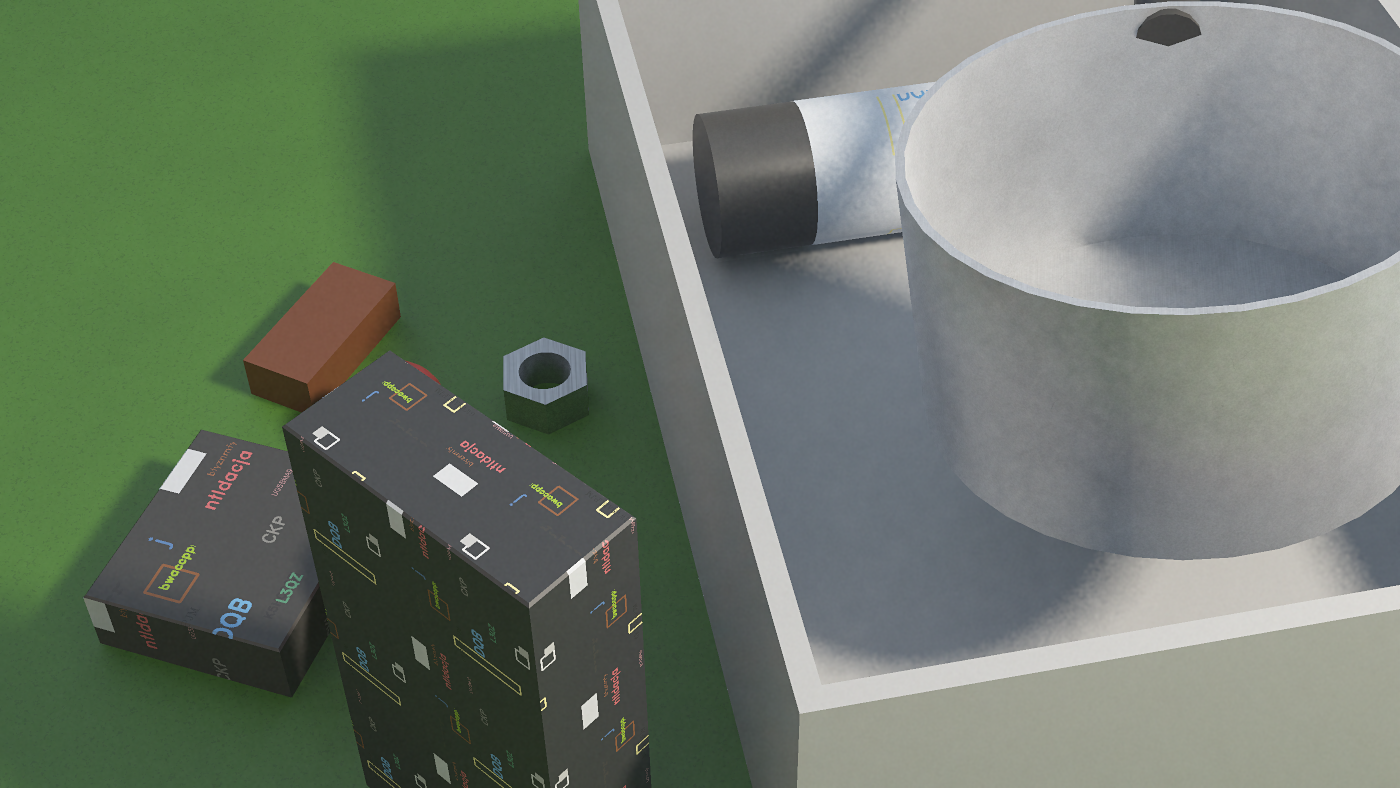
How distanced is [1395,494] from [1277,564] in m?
0.06

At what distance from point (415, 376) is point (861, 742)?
6.28 inches

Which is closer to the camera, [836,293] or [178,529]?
[178,529]

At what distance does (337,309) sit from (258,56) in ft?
0.68

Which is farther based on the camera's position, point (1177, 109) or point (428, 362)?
point (428, 362)

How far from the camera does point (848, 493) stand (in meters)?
0.75

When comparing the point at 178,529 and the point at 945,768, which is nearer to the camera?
the point at 945,768

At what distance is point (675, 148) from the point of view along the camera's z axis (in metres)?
0.90

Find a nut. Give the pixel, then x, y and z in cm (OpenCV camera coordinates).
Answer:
(540,370), at (-6.3, -0.9, 79.4)

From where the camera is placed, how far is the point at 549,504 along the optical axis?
522 millimetres

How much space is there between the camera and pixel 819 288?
0.83m

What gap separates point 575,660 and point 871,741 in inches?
3.49

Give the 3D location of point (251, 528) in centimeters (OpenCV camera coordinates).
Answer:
(-15.9, 4.8, 71.2)

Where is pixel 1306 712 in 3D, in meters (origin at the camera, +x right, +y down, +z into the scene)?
(0.179, 0.094, 0.593)

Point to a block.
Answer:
(322, 337)

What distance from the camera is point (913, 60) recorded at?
89.3 centimetres

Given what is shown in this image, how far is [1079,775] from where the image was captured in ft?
1.94

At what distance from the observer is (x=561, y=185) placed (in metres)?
0.89

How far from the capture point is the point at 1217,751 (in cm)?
59.8
